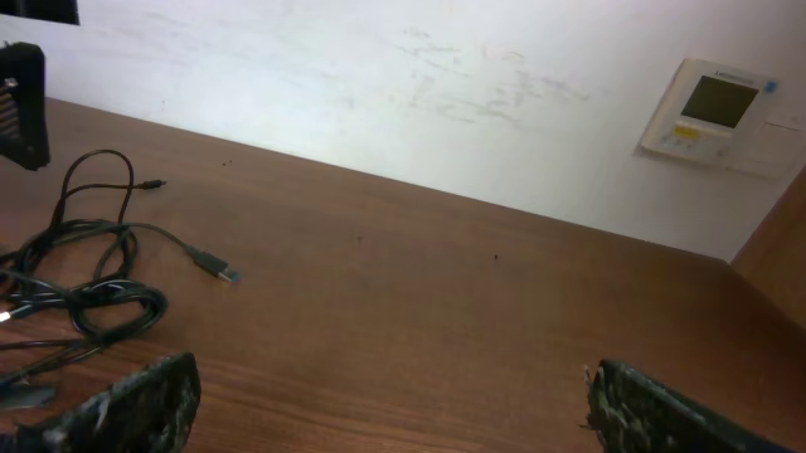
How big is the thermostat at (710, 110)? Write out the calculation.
Real size ≈ 12.5 cm
Edge pixels: (697, 160), (722, 66)
Size in the image = √((722 − 697)² + (160 − 66)²) = 97 px
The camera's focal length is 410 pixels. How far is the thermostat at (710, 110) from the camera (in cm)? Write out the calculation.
Distance = focal length × real size ÷ size in the image = 410 × 12.5 ÷ 97 = 52.8 cm
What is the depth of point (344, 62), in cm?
55.0
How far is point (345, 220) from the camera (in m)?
0.489
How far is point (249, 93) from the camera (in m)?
0.578
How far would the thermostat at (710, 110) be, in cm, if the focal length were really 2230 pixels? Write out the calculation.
Distance = focal length × real size ÷ size in the image = 2230 × 12.5 ÷ 97 = 287.4 cm
